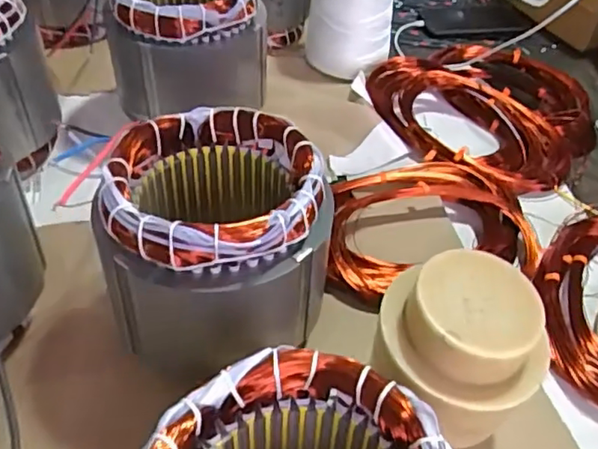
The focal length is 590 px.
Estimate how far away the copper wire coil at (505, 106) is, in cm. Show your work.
Opposite edges: (367, 76), (597, 137)
True size ≈ 29.6 cm
Size in pixels = √((597 - 367)² + (137 - 76)²) = 238 px
Depth = focal length × true size / size in pixels = 590 × 29.6 / 238 = 73.4 cm
